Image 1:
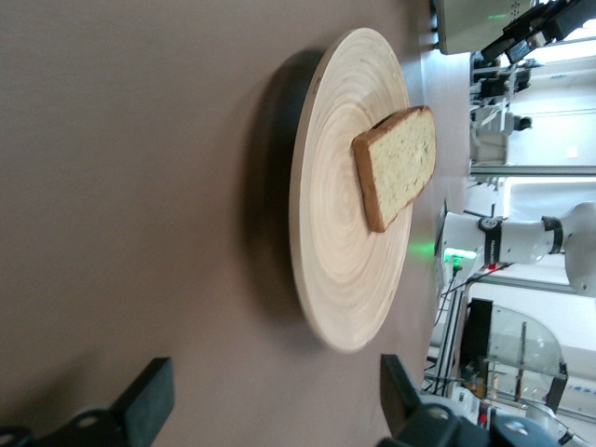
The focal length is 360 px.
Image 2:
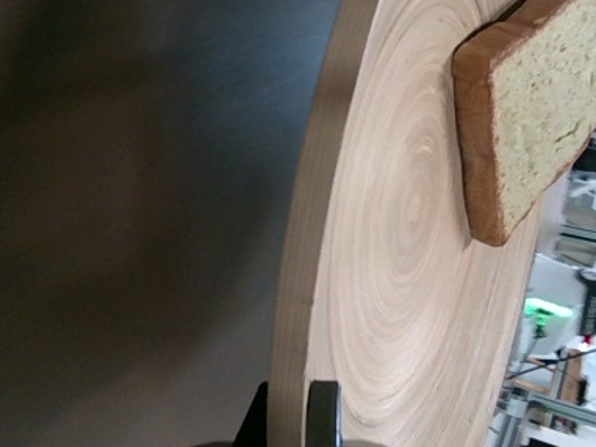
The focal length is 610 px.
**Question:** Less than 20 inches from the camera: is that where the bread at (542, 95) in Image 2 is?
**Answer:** Yes

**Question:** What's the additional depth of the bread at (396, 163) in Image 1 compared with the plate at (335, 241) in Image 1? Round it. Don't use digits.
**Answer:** Three inches

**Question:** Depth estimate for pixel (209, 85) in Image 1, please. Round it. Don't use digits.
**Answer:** Eight inches

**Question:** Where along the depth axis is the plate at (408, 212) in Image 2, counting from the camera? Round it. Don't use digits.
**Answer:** Eight inches

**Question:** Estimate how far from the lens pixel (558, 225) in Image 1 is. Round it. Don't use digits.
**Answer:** Thirty-four inches

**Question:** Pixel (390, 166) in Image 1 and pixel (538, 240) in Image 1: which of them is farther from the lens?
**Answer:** Pixel (538, 240) in Image 1

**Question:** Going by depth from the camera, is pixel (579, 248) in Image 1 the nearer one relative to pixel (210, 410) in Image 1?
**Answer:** No

